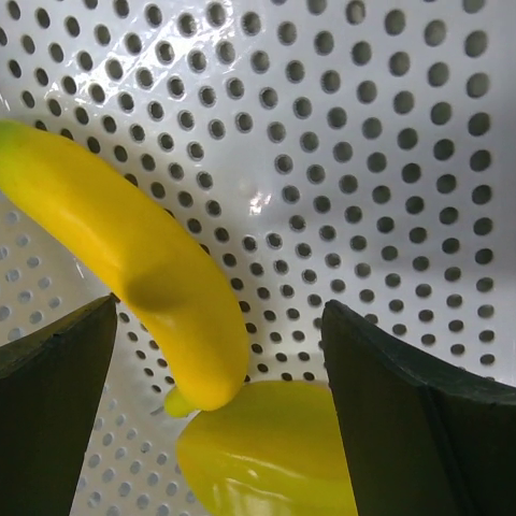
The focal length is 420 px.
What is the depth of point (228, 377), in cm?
17.3
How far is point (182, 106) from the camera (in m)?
0.155
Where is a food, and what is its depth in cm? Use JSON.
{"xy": [263, 456], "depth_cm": 17.1}
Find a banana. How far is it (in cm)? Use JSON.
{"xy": [77, 198], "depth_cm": 14.5}
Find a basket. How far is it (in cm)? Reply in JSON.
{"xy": [359, 153], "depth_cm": 14.7}
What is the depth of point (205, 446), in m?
0.183
